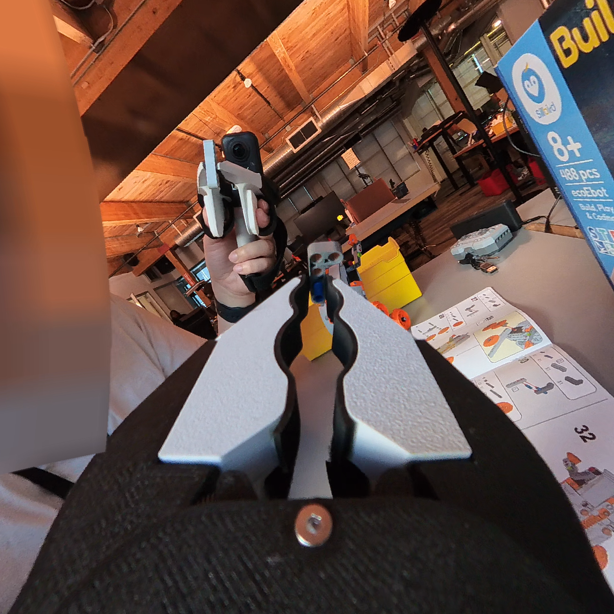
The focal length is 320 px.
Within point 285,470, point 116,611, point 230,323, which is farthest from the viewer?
point 230,323

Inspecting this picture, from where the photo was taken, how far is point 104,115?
2849 millimetres

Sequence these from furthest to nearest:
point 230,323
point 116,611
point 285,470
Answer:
point 230,323 → point 285,470 → point 116,611

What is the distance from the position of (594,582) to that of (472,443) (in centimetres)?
2.4

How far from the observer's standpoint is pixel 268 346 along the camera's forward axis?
0.094 m

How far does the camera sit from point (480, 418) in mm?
70

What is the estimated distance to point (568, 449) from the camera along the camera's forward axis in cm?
19.2

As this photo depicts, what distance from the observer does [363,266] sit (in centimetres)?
78.1

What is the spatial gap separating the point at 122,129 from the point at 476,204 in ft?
14.076

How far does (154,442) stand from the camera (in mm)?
68

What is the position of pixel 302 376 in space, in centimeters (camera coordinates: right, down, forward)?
(-0.8, 13.4, 62.0)

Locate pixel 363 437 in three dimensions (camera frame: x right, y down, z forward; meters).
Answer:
(0.012, 0.028, 0.068)

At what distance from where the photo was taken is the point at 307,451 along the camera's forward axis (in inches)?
14.95

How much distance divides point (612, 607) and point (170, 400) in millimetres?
86

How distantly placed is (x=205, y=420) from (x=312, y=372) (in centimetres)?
53.8

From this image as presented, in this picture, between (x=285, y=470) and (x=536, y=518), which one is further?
(x=285, y=470)

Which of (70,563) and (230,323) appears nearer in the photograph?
(70,563)

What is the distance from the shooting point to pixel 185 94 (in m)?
2.694

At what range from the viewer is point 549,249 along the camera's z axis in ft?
1.398

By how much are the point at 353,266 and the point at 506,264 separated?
9.22 inches

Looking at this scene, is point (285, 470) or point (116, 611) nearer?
point (116, 611)

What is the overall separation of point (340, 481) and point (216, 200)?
0.956ft

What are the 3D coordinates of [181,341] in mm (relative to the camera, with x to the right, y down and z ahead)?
(-207, 57, 535)
